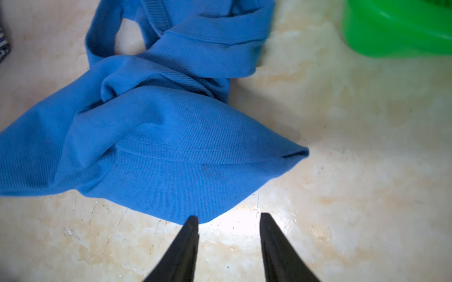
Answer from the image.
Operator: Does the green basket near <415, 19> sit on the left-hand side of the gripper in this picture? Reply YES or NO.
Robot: NO
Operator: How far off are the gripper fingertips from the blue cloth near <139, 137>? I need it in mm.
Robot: 125
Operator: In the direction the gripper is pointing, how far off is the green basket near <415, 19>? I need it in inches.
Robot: 0.8
